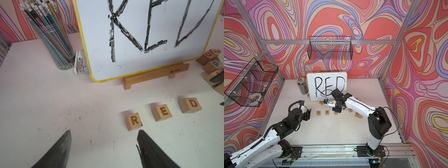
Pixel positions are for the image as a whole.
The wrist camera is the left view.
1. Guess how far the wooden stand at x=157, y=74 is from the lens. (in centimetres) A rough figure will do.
That's 27cm.
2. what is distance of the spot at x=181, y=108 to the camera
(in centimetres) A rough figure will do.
Depth: 27cm.
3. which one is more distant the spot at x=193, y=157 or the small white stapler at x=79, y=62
Looks like the small white stapler at x=79, y=62.
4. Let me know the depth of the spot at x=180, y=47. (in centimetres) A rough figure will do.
It's roughly 27cm from the lens.
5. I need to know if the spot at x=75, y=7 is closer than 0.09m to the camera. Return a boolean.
False
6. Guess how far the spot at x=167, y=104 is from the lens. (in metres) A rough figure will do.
That's 0.28m.
